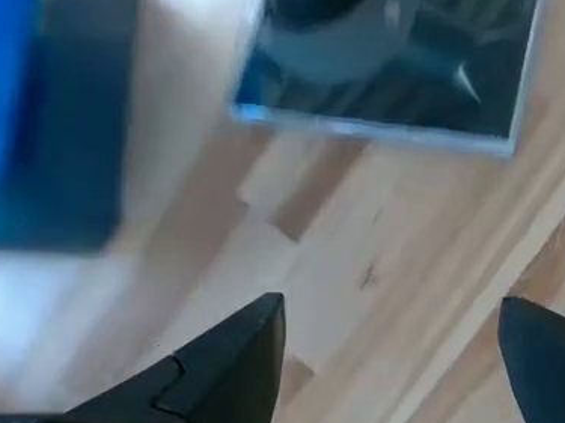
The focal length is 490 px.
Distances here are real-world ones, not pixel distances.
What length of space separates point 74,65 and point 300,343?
0.177 metres

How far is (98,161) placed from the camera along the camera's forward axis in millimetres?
277

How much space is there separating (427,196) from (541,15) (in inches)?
3.72

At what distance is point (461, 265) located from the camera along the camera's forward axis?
20.0cm

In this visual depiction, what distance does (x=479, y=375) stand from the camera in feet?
0.618

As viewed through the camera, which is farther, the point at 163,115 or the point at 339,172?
the point at 163,115

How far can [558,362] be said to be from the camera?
0.239 ft

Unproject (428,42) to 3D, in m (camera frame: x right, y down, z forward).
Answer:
(0.069, -0.079, 0.226)

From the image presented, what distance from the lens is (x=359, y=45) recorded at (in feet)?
0.792

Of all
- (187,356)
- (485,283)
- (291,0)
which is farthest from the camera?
(291,0)

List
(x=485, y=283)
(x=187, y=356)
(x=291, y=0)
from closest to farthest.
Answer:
1. (x=187, y=356)
2. (x=485, y=283)
3. (x=291, y=0)

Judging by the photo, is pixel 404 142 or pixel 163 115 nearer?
pixel 404 142

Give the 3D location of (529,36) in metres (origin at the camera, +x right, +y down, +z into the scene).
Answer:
(0.109, -0.078, 0.205)

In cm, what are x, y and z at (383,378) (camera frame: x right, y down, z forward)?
(4.4, 7.3, 20.6)

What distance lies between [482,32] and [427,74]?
0.031 meters

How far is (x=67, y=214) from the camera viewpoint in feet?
0.852

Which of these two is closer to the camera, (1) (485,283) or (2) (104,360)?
(1) (485,283)

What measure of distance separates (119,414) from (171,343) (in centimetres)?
20.7

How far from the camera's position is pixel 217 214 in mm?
262

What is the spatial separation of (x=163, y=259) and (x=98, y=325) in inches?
2.12

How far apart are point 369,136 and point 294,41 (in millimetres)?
68

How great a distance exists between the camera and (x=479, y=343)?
19.1 centimetres

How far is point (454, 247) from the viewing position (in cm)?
20.3
